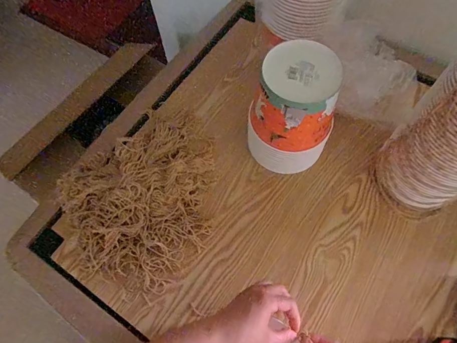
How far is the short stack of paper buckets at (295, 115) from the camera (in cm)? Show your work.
Edges: (305, 39), (280, 173)
Actual size ≈ 25.9 cm
Size in pixels = √((305 - 280)² + (173 - 39)²) = 136 px
Focal length ≈ 320 px
Distance from the camera = focal length × actual size / size in pixels = 320 × 25.9 / 136 = 60.9 cm
